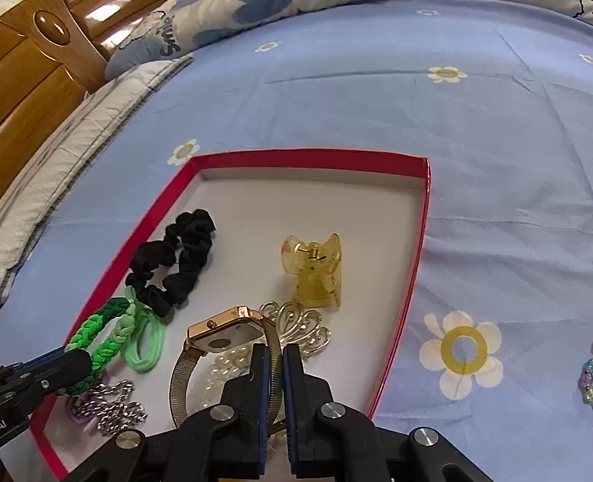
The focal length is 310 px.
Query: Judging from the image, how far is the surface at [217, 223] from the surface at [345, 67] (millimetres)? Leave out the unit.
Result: 265
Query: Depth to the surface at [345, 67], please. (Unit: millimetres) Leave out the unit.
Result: 342
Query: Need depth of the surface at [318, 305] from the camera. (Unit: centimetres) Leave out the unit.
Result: 16.5
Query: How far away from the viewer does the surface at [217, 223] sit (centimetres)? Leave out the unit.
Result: 23.7
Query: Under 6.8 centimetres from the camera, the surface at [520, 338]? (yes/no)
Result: No.
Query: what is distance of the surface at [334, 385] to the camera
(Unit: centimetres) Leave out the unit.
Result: 13.7
